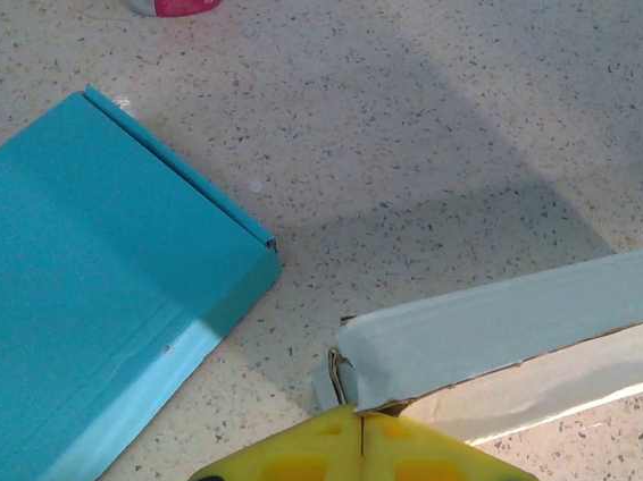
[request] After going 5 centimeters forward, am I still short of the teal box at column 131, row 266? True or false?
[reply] true
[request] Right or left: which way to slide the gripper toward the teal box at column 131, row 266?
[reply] left
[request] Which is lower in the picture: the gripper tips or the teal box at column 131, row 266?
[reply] the gripper tips
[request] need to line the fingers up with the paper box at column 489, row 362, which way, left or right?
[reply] right
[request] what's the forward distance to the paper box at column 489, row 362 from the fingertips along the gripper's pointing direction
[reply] 13 millimeters
